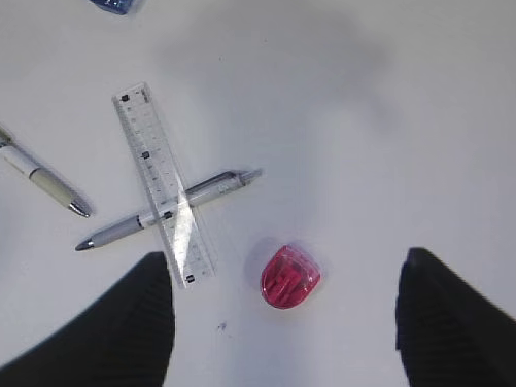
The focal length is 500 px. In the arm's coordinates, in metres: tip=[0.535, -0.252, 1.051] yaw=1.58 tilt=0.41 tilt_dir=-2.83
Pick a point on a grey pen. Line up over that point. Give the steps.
Grey pen: at (226, 182)
Where the gripper would land: (319, 179)
Offset right in the image ~ -0.070 m
Offset up in the image ~ -0.001 m
Image right, in the arm's axes = (cos(yaw), sin(yaw)) = (cos(1.58), sin(1.58)) = (-0.009, 1.000)
Image up, in the arm's axes = (-sin(yaw), cos(yaw)) = (-1.000, -0.009)
Move = offset right * image right + offset up * image up = -0.070 * (-0.009, 1.000) + (-0.001) * (-1.000, -0.009) = (0.002, -0.070) m
New position = tip + move = (0.535, -0.252) + (0.002, -0.070) = (0.537, -0.322) m
Length of the move = sqrt(0.002**2 + (-0.070)**2) = 0.070 m
Lined up to begin with (within 0.02 m)? 0.070 >= 0.02, so no
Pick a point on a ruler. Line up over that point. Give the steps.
Ruler: at (186, 252)
Where the gripper would land: (319, 179)
Offset right in the image ~ -0.101 m
Offset up in the image ~ -0.055 m
Image right, in the arm's axes = (cos(yaw), sin(yaw)) = (cos(1.58), sin(1.58)) = (-0.009, 1.000)
Image up, in the arm's axes = (-sin(yaw), cos(yaw)) = (-1.000, -0.009)
Move = offset right * image right + offset up * image up = -0.101 * (-0.009, 1.000) + (-0.055) * (-1.000, -0.009) = (0.056, -0.101) m
New position = tip + move = (0.535, -0.252) + (0.056, -0.101) = (0.591, -0.353) m
Length of the move = sqrt(0.056**2 + (-0.101)**2) = 0.115 m
Lined up to begin with (within 0.02 m)? 0.115 >= 0.02, so no
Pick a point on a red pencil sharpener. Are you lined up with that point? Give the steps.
Red pencil sharpener: at (291, 275)
Where the gripper would land: (319, 179)
Offset right in the image ~ -0.020 m
Offset up in the image ~ -0.068 m
Image right, in the arm's axes = (cos(yaw), sin(yaw)) = (cos(1.58), sin(1.58)) = (-0.009, 1.000)
Image up, in the arm's axes = (-sin(yaw), cos(yaw)) = (-1.000, -0.009)
Move = offset right * image right + offset up * image up = -0.020 * (-0.009, 1.000) + (-0.068) * (-1.000, -0.009) = (0.068, -0.019) m
New position = tip + move = (0.535, -0.252) + (0.068, -0.019) = (0.603, -0.271) m
Length of the move = sqrt(0.068**2 + (-0.019)**2) = 0.071 m
Lined up (within 0.02 m)? 0.071 >= 0.02, so no
